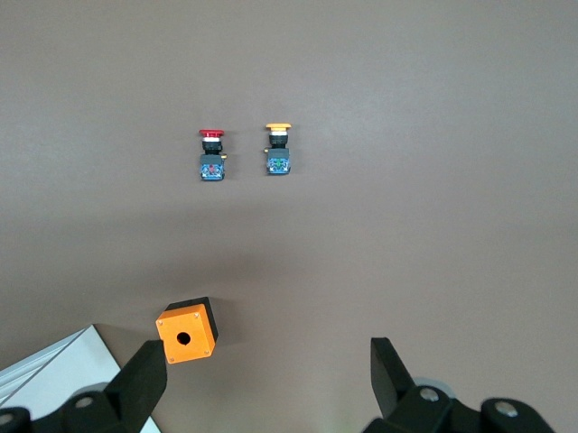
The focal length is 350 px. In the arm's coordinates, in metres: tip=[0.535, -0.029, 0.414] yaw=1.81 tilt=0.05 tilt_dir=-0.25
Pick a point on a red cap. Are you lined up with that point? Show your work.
Red cap: pixel (209, 133)
Spot straight below the gripper: (287, 214)
Gap right in the image ~ -0.115 m
Gap up in the image ~ 0.130 m
Image right, in the arm's axes = (cos(yaw), sin(yaw)) = (cos(1.81), sin(1.81)) = (-0.237, 0.972)
Image up, in the arm's axes = (-sin(yaw), cos(yaw)) = (-0.972, -0.237)
Move = gap right * image right + gap up * image up = -0.115 * (-0.237, 0.972) + 0.130 * (-0.972, -0.237) = (-0.099, -0.143) m
New position = tip + move = (0.535, -0.029) + (-0.099, -0.143) = (0.436, -0.172) m
Distance to move = sqrt((-0.099)**2 + (-0.143)**2) = 0.174 m
Lined up (within 0.02 m)? 0.174 >= 0.02, so no
